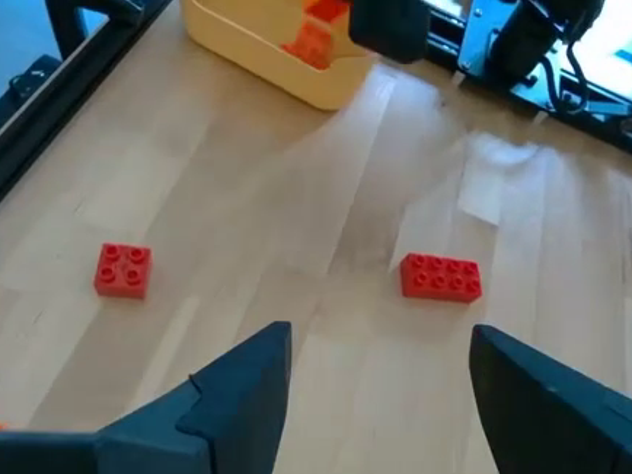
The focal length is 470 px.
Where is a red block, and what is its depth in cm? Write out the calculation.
Pixel: (439, 277)
Edge pixels: (401, 274), (479, 281)
Size in pixels = √((479 - 401)² + (281 - 274)²) = 78 px
Physical size ≈ 6.7 cm
Depth = focal length × physical size / size in pixels = 470 × 6.7 / 78 = 40.4 cm
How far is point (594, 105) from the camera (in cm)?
55.5
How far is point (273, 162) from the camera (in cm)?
42.2
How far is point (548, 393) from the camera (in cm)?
7.1
